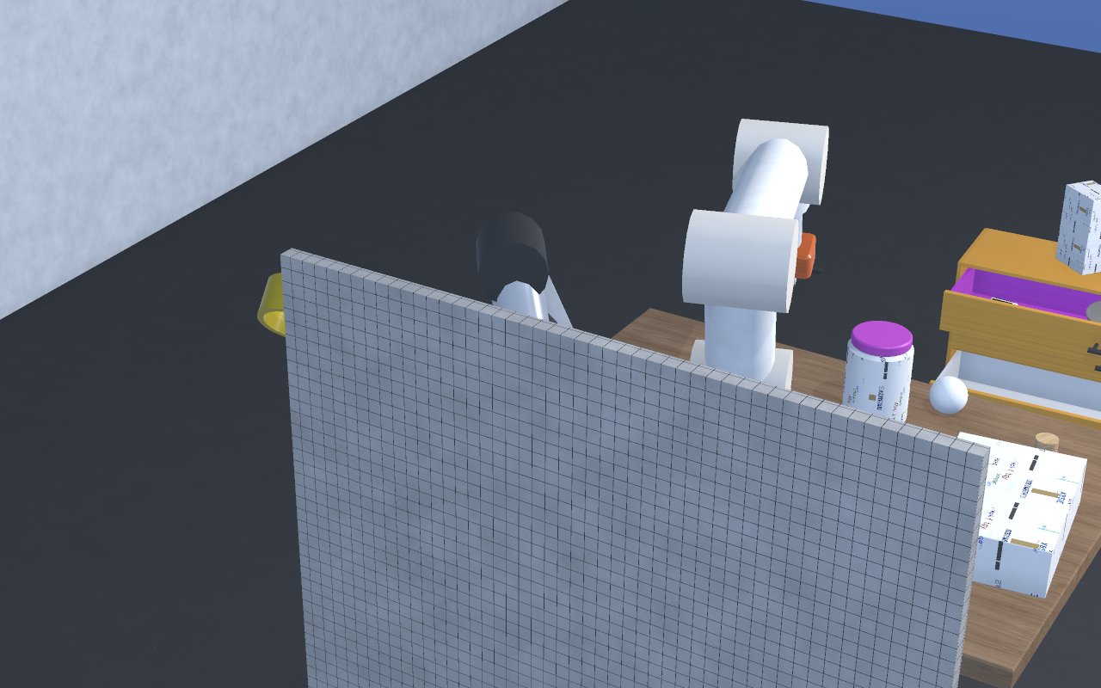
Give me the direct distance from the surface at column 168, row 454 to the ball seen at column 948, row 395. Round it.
2.1m

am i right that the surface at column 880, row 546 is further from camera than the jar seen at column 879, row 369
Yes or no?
no

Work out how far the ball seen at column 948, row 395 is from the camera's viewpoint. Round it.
2.5m

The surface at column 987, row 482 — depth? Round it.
2.3m

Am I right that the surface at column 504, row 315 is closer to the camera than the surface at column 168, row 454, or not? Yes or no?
yes

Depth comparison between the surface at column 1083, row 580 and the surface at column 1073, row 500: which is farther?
the surface at column 1083, row 580

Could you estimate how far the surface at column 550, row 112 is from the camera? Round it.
6.0m

